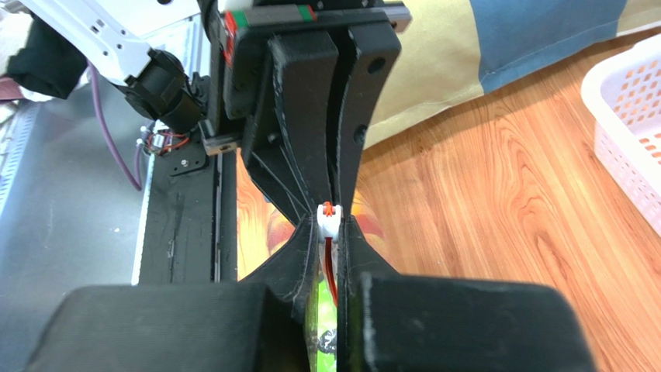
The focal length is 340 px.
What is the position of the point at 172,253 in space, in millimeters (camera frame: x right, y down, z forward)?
(-221, 100, 477)

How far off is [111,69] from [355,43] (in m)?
0.428

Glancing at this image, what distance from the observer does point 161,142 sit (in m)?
0.580

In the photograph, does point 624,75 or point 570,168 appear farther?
point 570,168

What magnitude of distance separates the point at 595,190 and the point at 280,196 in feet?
1.165

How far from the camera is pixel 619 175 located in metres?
0.328

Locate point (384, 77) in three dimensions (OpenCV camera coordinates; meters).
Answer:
(0.023, -0.043, 0.136)

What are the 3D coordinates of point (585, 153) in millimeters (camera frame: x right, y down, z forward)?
(291, -34, 373)

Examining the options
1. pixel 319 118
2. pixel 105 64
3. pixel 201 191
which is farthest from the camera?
pixel 201 191

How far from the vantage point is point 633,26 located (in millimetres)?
373

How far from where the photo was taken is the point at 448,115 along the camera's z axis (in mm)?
447

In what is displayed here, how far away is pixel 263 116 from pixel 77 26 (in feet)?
1.238

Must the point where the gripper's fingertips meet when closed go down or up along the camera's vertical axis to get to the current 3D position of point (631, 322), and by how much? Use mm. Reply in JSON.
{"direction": "down", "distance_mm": 108}

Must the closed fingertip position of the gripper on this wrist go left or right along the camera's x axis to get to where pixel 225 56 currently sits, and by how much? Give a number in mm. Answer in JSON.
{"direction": "left", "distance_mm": 37}

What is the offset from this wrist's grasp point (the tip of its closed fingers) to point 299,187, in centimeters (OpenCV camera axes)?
(-1.3, -1.5, 1.9)

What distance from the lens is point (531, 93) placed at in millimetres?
423

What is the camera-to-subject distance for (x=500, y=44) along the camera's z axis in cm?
36.0

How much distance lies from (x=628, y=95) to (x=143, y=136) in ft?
2.237

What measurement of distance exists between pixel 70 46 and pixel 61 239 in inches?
17.04

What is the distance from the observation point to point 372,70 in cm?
13.1

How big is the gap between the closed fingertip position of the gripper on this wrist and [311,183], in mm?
19

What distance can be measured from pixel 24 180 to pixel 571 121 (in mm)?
934

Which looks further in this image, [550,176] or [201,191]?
[201,191]

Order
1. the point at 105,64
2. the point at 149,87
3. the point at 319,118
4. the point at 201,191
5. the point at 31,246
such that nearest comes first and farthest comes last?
the point at 319,118 < the point at 105,64 < the point at 149,87 < the point at 201,191 < the point at 31,246

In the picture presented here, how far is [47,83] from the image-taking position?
0.692 meters

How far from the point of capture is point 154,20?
0.760 metres

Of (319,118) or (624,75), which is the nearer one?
(319,118)
